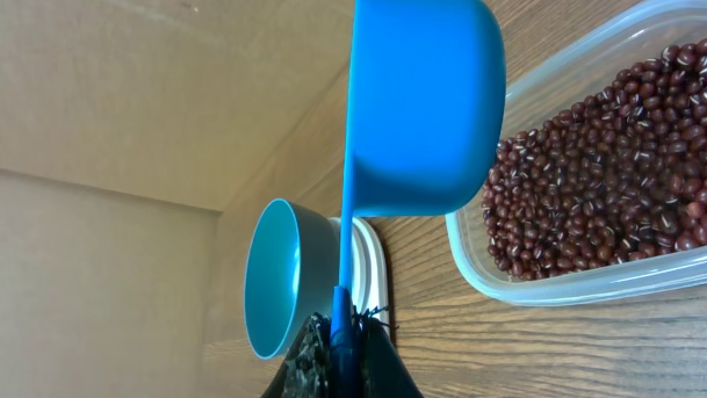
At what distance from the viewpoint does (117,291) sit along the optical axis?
97.2cm

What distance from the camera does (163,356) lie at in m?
0.99

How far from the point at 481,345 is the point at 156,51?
570 millimetres

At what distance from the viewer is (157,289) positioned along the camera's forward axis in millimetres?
1028

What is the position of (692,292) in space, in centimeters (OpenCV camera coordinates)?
(16.7, 4.6, 18.4)

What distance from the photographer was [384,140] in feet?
0.33

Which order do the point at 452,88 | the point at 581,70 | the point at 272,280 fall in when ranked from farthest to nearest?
the point at 272,280 > the point at 581,70 > the point at 452,88

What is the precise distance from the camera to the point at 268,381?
2.015 feet

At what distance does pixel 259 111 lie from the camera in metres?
0.69

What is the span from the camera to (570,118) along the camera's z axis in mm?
211

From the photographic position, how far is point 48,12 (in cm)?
48.0

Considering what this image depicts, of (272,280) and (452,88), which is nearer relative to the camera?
(452,88)

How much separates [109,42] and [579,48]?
0.59m

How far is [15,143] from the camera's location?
0.76 metres

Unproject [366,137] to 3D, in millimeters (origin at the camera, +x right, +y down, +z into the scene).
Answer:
(3, -16, 99)

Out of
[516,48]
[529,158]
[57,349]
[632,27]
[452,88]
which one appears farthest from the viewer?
[57,349]

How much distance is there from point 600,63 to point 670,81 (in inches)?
1.17

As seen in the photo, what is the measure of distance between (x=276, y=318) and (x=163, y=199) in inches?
29.35

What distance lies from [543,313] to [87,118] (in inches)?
31.23

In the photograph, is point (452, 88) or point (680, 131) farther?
point (680, 131)

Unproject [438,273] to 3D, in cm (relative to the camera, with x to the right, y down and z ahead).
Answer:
(7.5, 6.6, 33.4)

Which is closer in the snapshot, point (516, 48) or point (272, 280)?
point (516, 48)

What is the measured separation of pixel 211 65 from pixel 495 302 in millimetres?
524
